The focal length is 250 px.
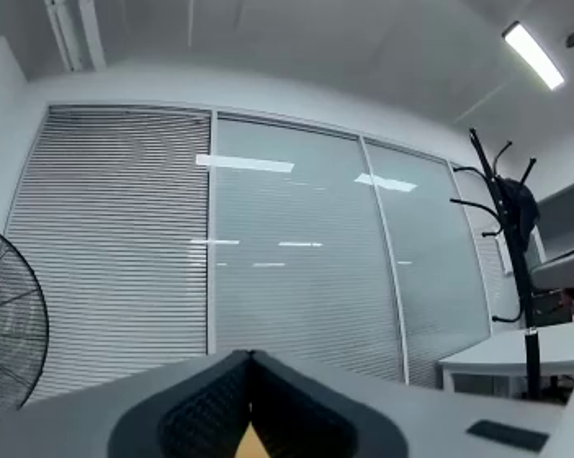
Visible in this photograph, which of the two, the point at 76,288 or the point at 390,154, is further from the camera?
the point at 390,154

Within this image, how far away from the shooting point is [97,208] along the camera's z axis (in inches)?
38.30

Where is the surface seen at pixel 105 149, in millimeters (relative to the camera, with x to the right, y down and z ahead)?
(-967, -443, 1081)

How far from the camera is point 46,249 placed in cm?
81.3

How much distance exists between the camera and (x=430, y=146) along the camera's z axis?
2.199 metres

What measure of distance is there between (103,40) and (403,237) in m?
2.631

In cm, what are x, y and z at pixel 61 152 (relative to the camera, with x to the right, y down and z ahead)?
(-120.5, -43.0, 97.4)

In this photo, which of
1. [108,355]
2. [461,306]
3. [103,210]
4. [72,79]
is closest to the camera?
[108,355]

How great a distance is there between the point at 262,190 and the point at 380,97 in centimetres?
167.3

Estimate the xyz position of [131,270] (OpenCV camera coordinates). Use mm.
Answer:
(-685, 188, 951)

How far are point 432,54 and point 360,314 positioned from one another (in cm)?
269.5

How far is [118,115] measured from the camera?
1.175 m

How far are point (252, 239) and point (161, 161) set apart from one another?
650 mm

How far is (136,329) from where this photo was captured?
87.6 centimetres

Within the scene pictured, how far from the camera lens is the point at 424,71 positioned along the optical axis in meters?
2.352

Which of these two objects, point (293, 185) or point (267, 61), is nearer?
point (293, 185)

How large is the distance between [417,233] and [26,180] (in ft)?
7.988

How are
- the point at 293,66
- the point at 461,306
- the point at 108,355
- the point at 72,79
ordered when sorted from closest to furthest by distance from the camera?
the point at 108,355 < the point at 72,79 < the point at 461,306 < the point at 293,66

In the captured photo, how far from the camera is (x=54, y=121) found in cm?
100.5

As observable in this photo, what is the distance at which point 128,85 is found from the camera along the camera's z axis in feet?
4.119

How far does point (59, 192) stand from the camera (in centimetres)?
91.5

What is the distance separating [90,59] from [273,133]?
1.385 metres

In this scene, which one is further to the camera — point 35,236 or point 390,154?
point 390,154
